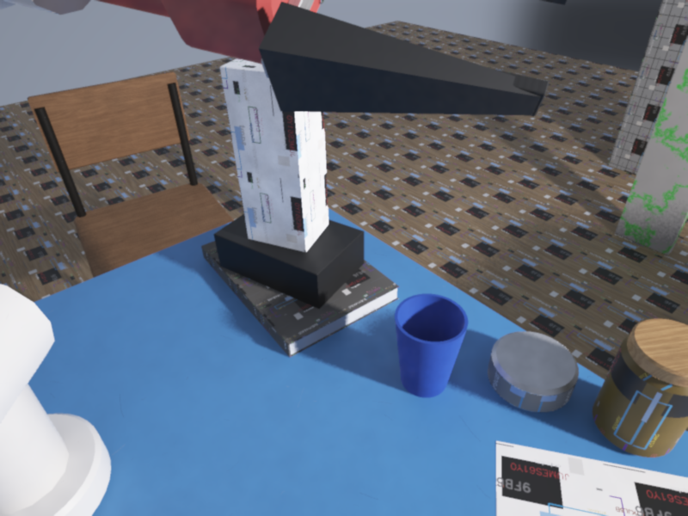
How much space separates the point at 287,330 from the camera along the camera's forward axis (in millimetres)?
559

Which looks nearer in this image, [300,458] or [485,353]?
[300,458]

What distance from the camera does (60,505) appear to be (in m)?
0.39

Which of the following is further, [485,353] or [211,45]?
[485,353]

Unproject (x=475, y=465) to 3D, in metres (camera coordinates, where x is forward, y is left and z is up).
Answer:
(0.446, -0.119, -0.189)

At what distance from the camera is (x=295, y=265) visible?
0.57m

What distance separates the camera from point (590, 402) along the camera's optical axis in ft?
1.63

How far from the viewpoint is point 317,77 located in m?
0.20

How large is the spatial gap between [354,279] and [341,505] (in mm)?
278

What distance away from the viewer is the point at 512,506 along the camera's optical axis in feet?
1.37

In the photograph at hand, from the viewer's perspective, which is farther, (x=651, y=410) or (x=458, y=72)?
(x=651, y=410)

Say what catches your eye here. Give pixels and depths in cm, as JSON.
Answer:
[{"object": "jar", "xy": [647, 390], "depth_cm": 40.4}, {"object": "can", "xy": [532, 371], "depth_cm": 48.7}, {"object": "box", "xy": [293, 266], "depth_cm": 56.9}, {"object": "cup", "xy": [428, 357], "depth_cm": 45.8}]

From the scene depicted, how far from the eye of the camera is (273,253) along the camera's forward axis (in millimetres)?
589

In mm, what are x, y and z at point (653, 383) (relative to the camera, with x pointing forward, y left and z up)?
(399, -251, -102)

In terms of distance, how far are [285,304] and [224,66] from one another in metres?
0.27

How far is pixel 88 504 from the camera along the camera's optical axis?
40.7cm

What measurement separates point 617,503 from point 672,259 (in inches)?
81.92

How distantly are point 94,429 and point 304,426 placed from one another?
193mm
